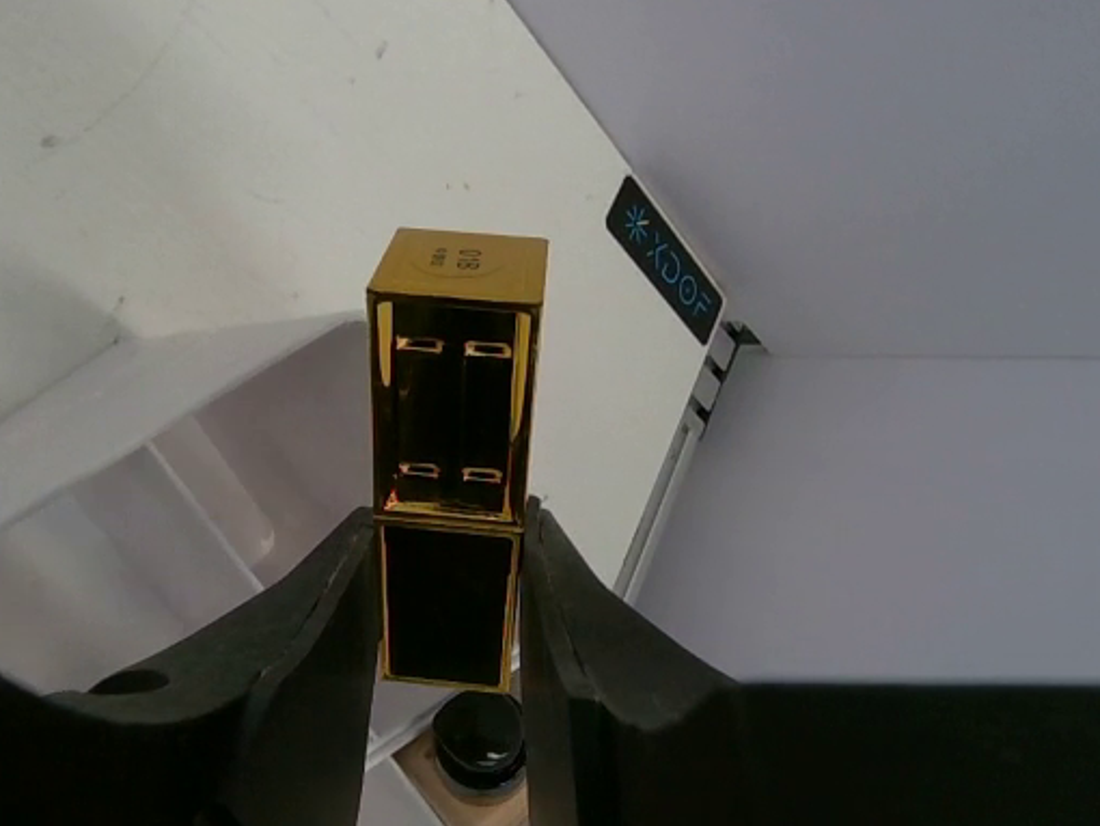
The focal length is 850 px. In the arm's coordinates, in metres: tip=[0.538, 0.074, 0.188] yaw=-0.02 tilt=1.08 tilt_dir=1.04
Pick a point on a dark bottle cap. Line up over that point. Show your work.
Dark bottle cap: pixel (477, 727)
Spot straight below the gripper: (120, 471)
Error right in the picture ≈ 0.027 m
Error up in the picture ≈ -0.049 m
Picture right, in the arm's axes = (cos(yaw), sin(yaw)) = (cos(-0.02), sin(-0.02)) = (1.000, -0.020)
Picture up, in the arm's axes = (-sin(yaw), cos(yaw)) = (0.020, 1.000)
Move = error right · picture right + error up · picture up = 0.027 · (1.000, -0.020) + (-0.049) · (0.020, 1.000) = (0.026, -0.050) m
Target = tip + move = (0.538, 0.074) + (0.026, -0.050) = (0.564, 0.024) m
Length of the move = √(0.026² + (-0.050)²) = 0.056 m
Already lined up (within 0.02 m)? 0.056 ≥ 0.02, so no
